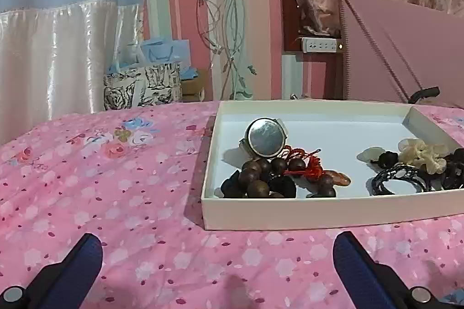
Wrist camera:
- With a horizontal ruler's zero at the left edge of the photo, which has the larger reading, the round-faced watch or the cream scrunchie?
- the cream scrunchie
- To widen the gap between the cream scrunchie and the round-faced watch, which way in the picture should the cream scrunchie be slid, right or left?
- right
